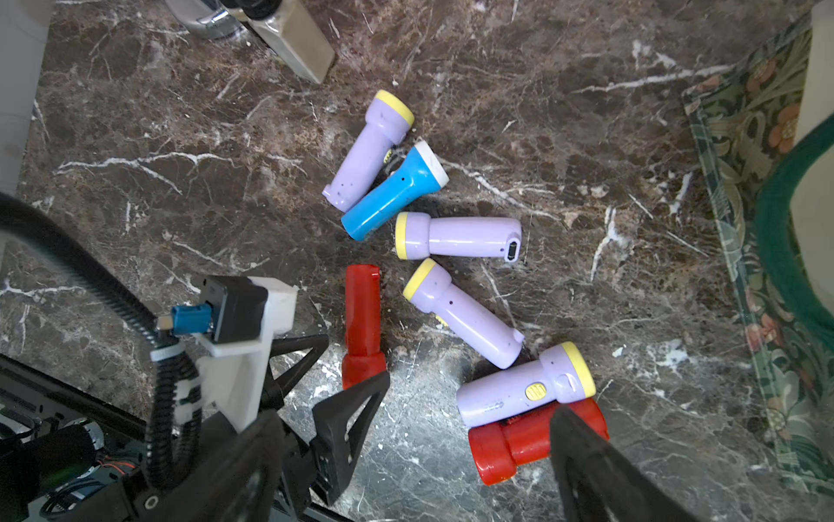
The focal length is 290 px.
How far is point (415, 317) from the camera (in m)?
0.322
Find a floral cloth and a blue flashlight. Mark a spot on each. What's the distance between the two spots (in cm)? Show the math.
Floral cloth: pixel (742, 107), depth ≈ 24.1 cm
Blue flashlight: pixel (421, 176), depth ≈ 28.1 cm
Difference across the image ≈ 26.9 cm
Depth difference = 28.1 - 24.1 = 4.0 cm
Distance = √(difference across the image² + depth difference²) = √(26.9² + 4.0²) = 27.2 cm
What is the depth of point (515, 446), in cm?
26.3
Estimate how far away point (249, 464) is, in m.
0.078
